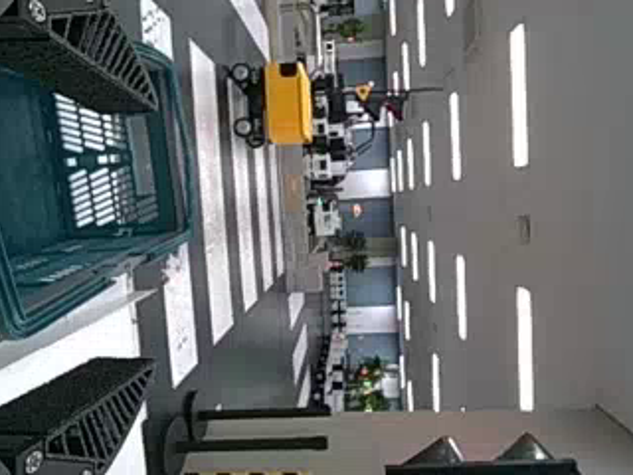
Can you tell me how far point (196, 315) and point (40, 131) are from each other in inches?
101.26

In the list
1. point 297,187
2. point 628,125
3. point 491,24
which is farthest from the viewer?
point 297,187

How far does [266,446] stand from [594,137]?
2803 mm

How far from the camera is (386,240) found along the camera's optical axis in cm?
1324.1

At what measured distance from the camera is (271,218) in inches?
225.95

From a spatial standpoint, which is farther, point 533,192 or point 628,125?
point 533,192

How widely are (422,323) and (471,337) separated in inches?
152.11

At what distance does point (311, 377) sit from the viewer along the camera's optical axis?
9.227 m

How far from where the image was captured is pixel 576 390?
3.191m

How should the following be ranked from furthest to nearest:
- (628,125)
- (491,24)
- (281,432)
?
(491,24), (281,432), (628,125)

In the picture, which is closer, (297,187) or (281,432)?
(281,432)

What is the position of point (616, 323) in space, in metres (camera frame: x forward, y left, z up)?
(2.661, -1.873, -0.540)

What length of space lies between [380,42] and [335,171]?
5.258 m

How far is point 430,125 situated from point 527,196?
14.452ft

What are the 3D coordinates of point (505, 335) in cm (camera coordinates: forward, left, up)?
(465.3, -205.3, -106.8)

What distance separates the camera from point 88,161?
49.0 cm

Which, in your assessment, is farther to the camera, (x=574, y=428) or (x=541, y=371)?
(x=541, y=371)

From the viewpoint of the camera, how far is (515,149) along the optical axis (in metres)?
4.035

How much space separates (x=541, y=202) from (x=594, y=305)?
3.451ft

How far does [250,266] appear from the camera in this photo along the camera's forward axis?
4.396 metres

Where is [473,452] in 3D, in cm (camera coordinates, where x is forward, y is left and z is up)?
(247.7, -91.1, -124.8)

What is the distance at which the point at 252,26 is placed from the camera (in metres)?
5.133

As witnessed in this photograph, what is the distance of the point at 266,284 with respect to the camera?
16.886ft
